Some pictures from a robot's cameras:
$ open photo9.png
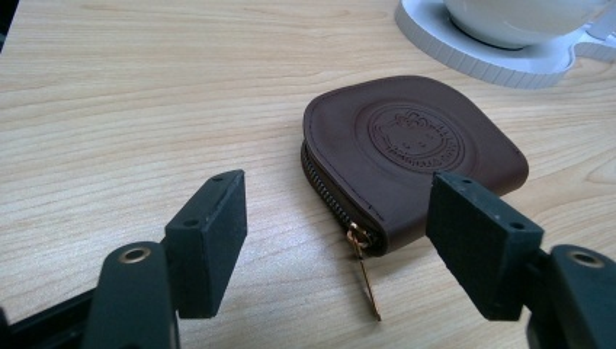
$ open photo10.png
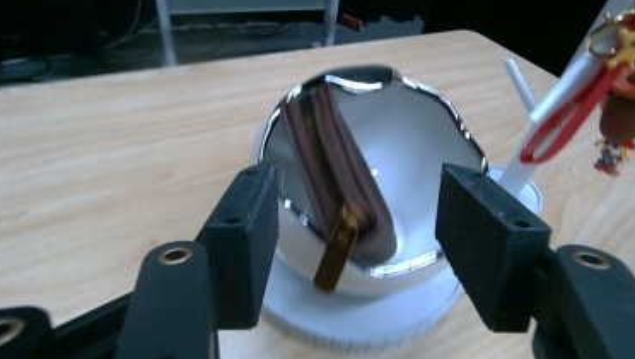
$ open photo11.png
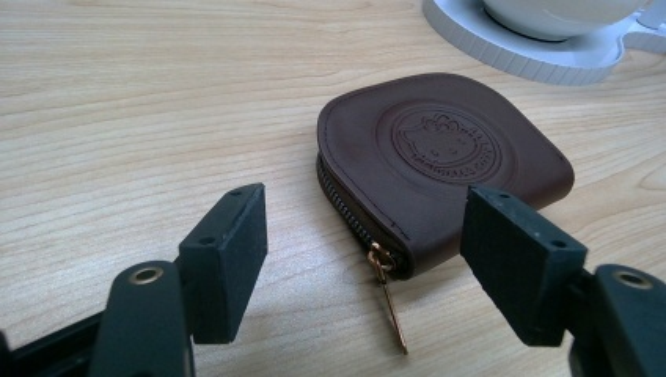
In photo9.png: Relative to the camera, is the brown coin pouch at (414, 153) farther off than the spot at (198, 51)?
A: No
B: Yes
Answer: A
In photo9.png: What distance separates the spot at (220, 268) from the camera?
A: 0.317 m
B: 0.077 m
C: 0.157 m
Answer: B
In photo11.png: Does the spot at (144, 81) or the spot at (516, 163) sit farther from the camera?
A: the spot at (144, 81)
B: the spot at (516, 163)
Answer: A
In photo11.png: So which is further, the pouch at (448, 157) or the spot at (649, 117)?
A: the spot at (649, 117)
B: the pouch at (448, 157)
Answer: A
